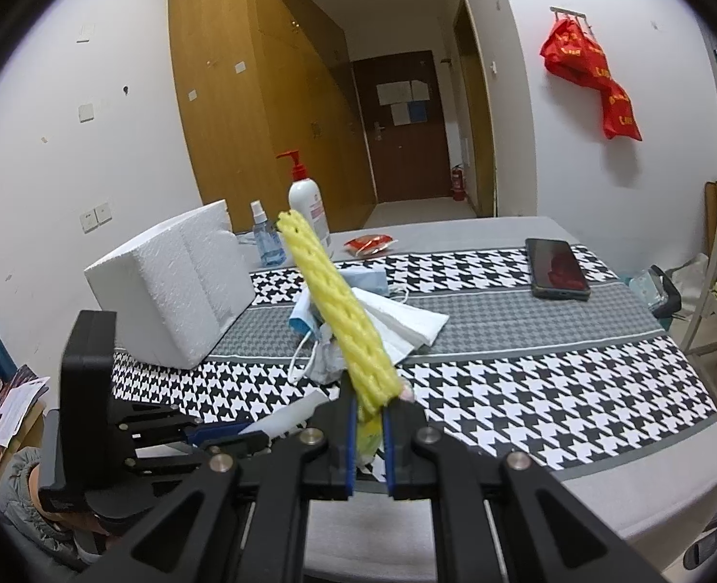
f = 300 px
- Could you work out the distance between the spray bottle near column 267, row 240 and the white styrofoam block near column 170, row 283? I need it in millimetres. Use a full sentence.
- Measured point to point, the spray bottle near column 267, row 240 and the white styrofoam block near column 170, row 283 are 272 millimeters apart.
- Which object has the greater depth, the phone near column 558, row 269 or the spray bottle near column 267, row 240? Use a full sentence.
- Out of the phone near column 558, row 269 and the spray bottle near column 267, row 240, the one further from the camera is the spray bottle.
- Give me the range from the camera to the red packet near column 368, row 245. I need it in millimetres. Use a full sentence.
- The depth at the red packet near column 368, row 245 is 482 millimeters.
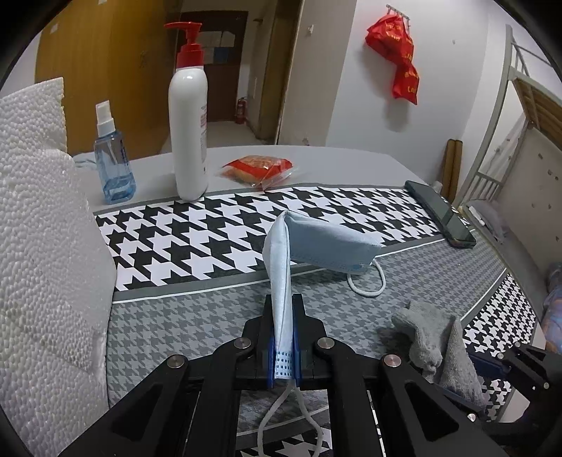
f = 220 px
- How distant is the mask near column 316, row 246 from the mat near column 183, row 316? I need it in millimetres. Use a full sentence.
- From the mat near column 183, row 316 to the mask near column 316, row 246 it is 105 millimeters.
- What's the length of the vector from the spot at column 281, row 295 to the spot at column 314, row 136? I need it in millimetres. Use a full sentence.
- The distance separating the spot at column 281, row 295 and the spot at column 314, row 136 is roughly 1449 millimeters.
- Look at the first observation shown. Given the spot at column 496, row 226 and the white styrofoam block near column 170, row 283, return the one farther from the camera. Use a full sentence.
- Of the spot at column 496, row 226 and the white styrofoam block near column 170, row 283, the camera is farther from the spot at column 496, row 226.
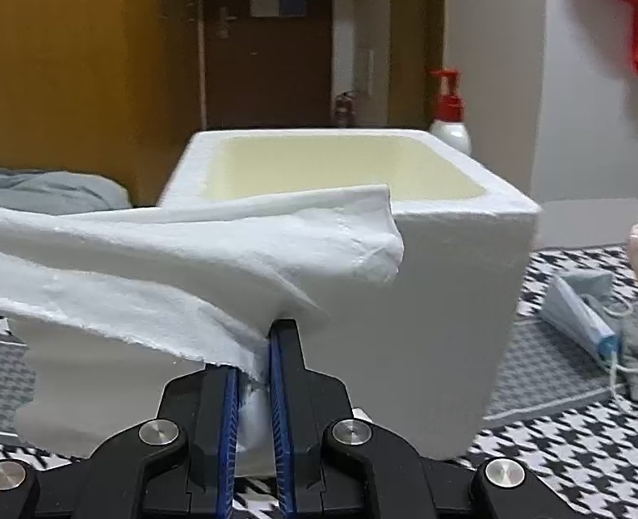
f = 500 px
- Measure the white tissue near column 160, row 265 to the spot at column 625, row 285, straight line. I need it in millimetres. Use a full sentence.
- The real-world distance between the white tissue near column 160, row 265 and the spot at column 625, row 285 is approximately 537 millimeters.
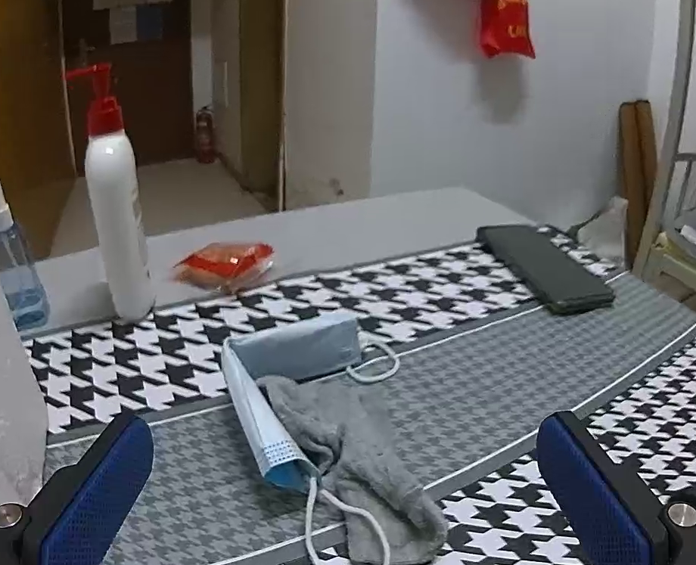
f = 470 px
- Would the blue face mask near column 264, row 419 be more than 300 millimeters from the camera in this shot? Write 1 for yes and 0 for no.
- 0
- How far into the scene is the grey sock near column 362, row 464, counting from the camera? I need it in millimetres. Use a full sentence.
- The camera sees the grey sock near column 362, row 464 at a depth of 206 millimeters.
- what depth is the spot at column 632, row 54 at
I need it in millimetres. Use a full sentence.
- The distance between the camera and the spot at column 632, row 54 comes out to 1736 millimeters.
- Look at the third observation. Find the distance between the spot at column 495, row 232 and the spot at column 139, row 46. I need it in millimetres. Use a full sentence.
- The estimated distance from the spot at column 139, row 46 to the spot at column 495, row 232 is 1561 millimeters.
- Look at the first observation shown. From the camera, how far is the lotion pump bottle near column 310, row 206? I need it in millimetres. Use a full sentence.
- The lotion pump bottle near column 310, row 206 lies at roughly 460 millimeters from the camera.
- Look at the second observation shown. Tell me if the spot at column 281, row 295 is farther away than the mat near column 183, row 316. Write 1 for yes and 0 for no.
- 0
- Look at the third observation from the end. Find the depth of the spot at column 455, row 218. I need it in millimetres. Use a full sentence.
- From where the picture was taken, the spot at column 455, row 218 is about 282 millimeters away.
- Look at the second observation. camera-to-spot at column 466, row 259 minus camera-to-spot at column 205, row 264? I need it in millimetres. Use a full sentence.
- The spot at column 466, row 259 sits deeper in the scene than the spot at column 205, row 264, by 58 millimeters.
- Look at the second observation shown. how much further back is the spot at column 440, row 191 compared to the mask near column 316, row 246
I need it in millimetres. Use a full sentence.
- The additional distance from the camera to the spot at column 440, row 191, beyond the mask near column 316, row 246, is 1496 millimeters.
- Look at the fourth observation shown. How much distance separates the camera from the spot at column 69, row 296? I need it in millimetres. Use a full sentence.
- The camera is separated from the spot at column 69, row 296 by 379 millimeters.
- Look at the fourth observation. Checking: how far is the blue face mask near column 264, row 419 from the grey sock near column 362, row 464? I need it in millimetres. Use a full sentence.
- Going straight from the blue face mask near column 264, row 419 to the grey sock near column 362, row 464 covers 51 millimeters.
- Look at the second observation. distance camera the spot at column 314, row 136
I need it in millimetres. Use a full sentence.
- Looking through the camera, the spot at column 314, row 136 is about 1317 millimeters away.
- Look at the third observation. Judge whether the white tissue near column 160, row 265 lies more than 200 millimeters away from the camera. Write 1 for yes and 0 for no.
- 0
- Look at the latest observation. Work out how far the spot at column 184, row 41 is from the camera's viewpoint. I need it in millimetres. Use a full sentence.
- The camera is separated from the spot at column 184, row 41 by 3201 millimeters.
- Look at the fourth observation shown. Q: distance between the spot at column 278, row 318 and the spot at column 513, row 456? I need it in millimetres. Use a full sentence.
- The actual distance between the spot at column 278, row 318 and the spot at column 513, row 456 is close to 204 millimeters.
